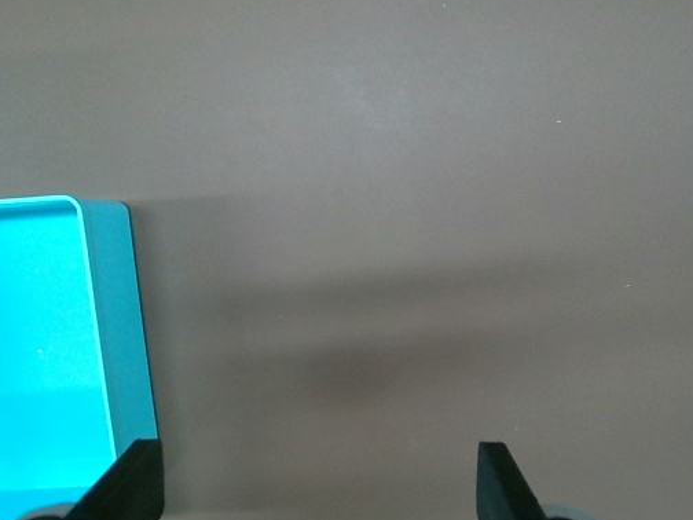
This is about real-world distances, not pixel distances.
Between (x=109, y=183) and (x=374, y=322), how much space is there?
0.30m

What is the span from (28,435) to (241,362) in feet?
0.81

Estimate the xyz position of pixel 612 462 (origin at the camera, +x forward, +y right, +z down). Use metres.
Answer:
(0.548, 0.276, 0.211)

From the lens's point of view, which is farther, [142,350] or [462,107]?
[142,350]

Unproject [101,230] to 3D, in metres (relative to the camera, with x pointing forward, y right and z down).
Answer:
(0.466, -0.214, -0.026)

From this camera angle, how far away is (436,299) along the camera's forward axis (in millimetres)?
531

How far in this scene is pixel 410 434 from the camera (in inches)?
21.83

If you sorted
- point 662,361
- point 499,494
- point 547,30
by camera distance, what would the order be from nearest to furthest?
point 499,494
point 547,30
point 662,361

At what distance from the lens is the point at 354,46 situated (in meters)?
0.50

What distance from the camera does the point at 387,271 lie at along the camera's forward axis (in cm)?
52.9

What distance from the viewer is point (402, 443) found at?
55.7 cm

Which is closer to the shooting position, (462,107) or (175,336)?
(462,107)

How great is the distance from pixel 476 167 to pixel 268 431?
1.123 ft

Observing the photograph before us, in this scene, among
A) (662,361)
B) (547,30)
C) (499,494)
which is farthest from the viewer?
(662,361)

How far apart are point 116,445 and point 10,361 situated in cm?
19.0

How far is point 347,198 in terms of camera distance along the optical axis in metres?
0.52

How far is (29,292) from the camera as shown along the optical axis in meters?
0.55

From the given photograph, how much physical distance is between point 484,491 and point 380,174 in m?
0.40

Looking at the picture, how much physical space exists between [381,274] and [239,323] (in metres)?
0.15

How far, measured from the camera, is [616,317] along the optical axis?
52.4 cm

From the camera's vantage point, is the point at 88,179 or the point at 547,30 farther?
the point at 88,179

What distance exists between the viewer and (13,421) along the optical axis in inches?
22.51

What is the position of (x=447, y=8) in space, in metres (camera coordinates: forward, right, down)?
(0.487, 0.094, -0.233)
